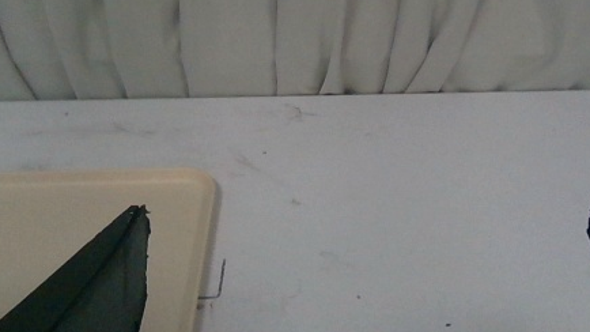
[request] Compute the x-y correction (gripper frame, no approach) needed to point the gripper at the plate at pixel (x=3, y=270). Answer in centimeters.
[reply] left 24.1 centimeters, down 26.1 centimeters
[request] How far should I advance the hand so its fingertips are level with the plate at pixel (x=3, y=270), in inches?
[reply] about 8.3 inches
